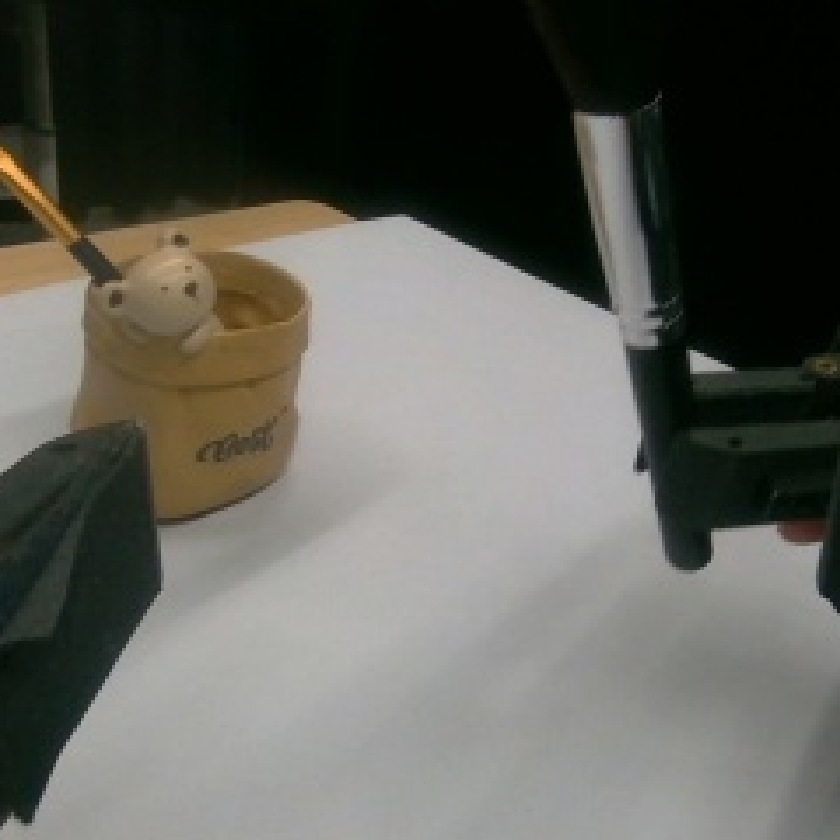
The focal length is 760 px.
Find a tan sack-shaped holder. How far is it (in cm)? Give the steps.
Position in the image: (211, 407)
Opposite edges: (80, 372), (292, 397)
Span in the image = √((292 - 80)² + (397 - 372)²) = 213 px
Actual span ≈ 7.3 cm
Depth = focal length · actual span / span in the image = 760 · 7.3 / 213 = 26.0 cm
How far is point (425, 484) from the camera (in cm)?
32.9
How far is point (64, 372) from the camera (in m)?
0.34
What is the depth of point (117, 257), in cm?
49.2
